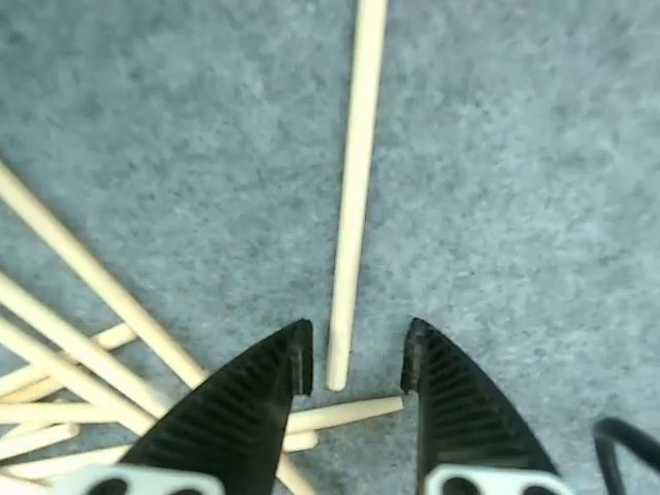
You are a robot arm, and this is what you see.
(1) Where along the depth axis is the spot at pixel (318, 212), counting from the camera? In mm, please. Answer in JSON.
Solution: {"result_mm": 112}
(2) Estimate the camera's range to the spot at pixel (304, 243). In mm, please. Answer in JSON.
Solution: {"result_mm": 115}
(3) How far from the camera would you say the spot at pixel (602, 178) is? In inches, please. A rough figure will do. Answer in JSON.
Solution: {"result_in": 4}
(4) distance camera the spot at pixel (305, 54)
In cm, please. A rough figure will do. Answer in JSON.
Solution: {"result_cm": 10}
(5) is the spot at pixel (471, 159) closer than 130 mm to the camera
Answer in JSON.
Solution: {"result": true}
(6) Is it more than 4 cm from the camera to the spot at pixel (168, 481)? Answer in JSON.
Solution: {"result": true}
